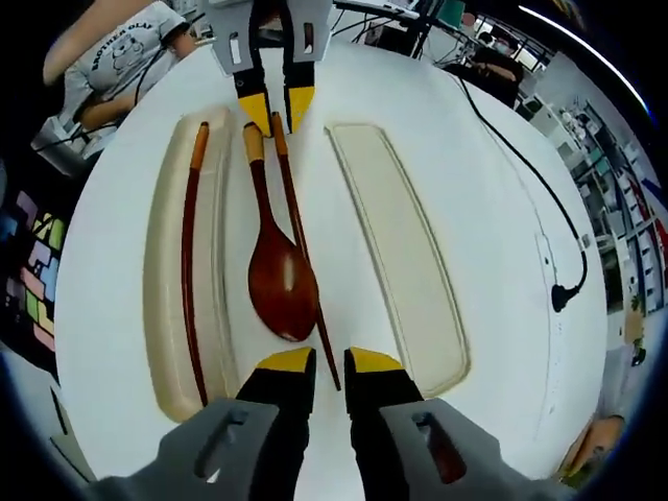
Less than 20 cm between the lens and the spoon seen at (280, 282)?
Yes.
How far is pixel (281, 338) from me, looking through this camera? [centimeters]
Approximately 11.8 cm.
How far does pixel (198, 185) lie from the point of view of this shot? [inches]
Approximately 5.6 in.
